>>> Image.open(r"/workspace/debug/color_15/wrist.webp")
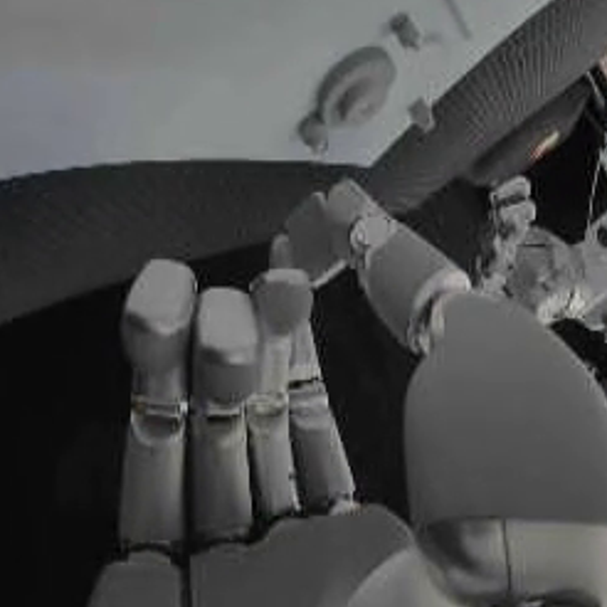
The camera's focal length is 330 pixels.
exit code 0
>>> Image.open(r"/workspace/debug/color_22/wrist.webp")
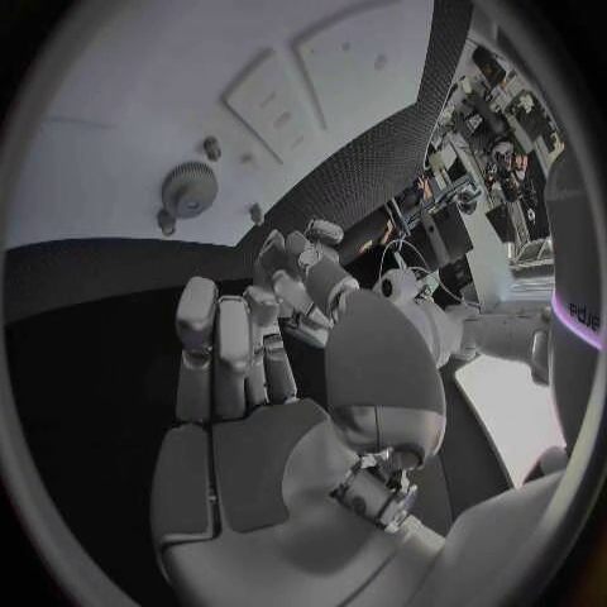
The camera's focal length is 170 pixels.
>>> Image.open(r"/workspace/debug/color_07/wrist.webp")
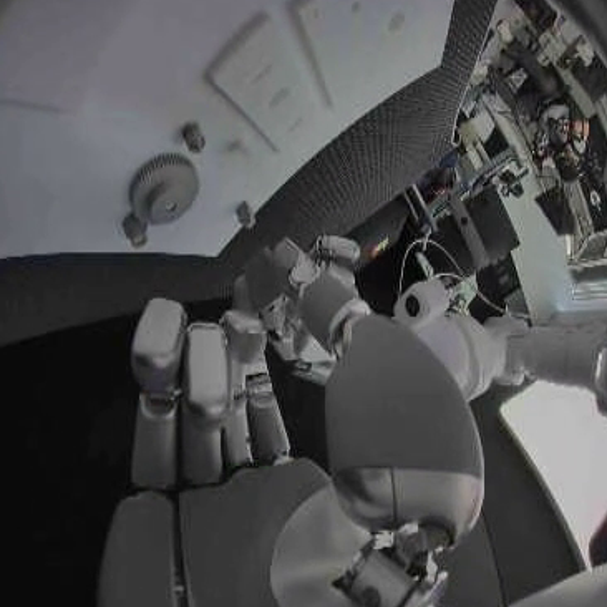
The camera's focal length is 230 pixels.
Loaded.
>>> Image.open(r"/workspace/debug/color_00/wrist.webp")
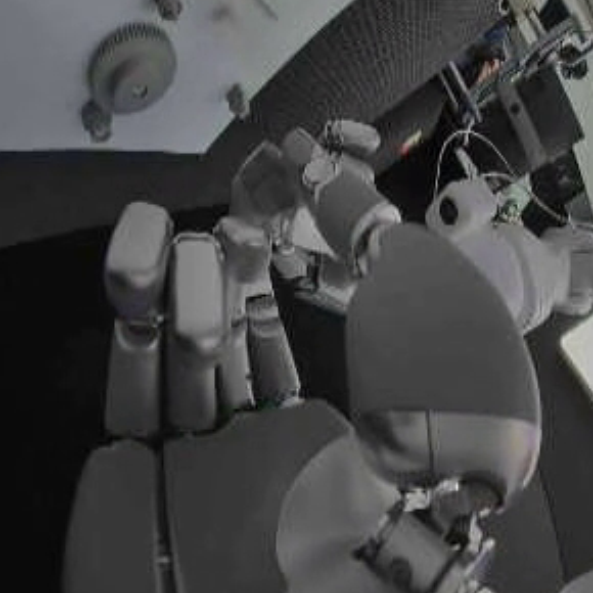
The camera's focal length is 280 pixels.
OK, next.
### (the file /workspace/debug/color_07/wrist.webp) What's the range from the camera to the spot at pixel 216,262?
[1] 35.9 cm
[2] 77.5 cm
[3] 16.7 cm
1

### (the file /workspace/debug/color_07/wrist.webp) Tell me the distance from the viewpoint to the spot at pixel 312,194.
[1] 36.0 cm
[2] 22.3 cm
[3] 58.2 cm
1

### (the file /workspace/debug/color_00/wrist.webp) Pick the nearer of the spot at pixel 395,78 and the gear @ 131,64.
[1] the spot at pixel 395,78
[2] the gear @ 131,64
2

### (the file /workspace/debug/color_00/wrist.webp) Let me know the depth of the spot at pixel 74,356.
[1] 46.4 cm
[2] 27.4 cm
1

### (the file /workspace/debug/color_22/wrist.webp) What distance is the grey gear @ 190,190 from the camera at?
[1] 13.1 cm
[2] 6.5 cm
1

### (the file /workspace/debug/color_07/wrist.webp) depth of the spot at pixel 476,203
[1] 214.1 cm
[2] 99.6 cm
2

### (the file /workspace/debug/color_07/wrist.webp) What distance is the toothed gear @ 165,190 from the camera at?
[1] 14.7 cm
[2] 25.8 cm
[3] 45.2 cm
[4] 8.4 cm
1

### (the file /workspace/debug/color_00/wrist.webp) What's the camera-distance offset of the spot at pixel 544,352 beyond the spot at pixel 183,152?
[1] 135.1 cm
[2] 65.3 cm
1

